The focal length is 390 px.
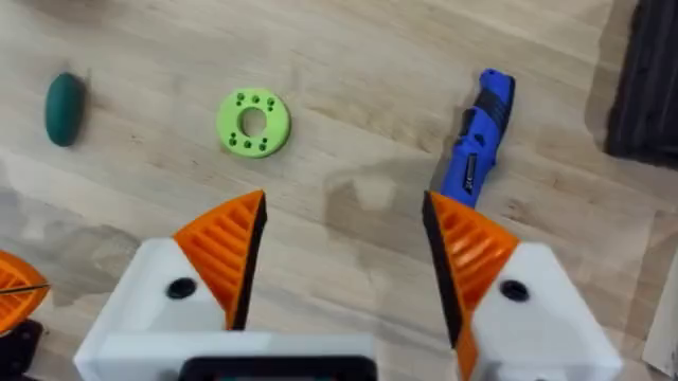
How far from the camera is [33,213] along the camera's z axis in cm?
50.7

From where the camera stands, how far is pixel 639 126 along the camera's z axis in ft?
1.474

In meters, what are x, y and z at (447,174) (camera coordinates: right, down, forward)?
(0.129, -0.014, 0.480)

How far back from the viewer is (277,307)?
0.509 m

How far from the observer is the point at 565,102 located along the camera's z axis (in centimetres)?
50.7

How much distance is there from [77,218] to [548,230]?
2.022ft

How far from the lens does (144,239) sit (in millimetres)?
508

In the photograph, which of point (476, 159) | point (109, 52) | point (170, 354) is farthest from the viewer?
point (109, 52)

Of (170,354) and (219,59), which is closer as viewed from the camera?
(170,354)

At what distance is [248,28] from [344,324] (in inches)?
16.10

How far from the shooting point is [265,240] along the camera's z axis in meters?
0.507

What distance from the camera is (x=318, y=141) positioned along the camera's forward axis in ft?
1.664

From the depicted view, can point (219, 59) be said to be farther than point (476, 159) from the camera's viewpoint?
Yes

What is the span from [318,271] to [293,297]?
4.7cm

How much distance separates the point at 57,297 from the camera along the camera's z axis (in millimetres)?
508

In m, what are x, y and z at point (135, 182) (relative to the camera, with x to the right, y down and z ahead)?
(-0.272, -0.003, 0.507)

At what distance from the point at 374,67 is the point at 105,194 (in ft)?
1.277

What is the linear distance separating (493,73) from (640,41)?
0.607 ft

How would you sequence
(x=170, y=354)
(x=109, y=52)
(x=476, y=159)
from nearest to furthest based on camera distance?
(x=170, y=354), (x=476, y=159), (x=109, y=52)

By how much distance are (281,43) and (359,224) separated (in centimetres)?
25.8

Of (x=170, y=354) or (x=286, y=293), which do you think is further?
(x=286, y=293)

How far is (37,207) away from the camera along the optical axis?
1.662ft

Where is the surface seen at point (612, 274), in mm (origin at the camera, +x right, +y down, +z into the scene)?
(354, 118, 509)
